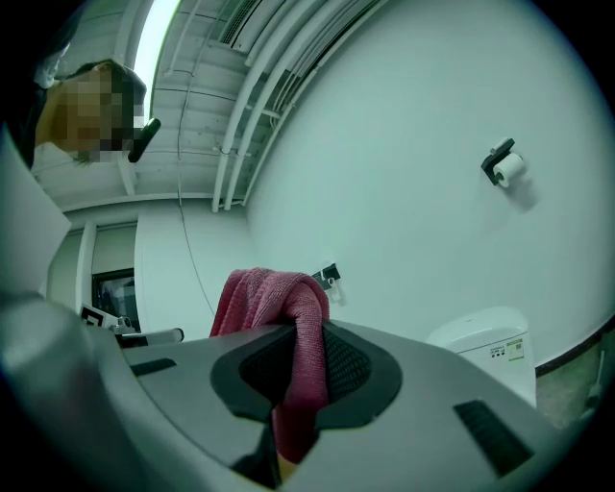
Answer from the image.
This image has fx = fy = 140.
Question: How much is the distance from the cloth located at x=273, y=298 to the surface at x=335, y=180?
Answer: About 3.2 feet, straight-line.

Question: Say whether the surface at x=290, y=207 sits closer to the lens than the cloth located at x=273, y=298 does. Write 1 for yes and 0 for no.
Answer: 0

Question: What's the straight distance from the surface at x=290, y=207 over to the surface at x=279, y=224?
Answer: roughly 0.9 feet

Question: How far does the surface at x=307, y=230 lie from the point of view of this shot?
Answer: Approximately 3.8 feet.

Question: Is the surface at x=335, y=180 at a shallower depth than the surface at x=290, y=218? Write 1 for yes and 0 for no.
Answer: 1

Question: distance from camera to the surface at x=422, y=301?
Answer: Its depth is about 1.9 feet.

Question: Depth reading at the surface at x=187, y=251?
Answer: I'd estimate 4.9 feet.

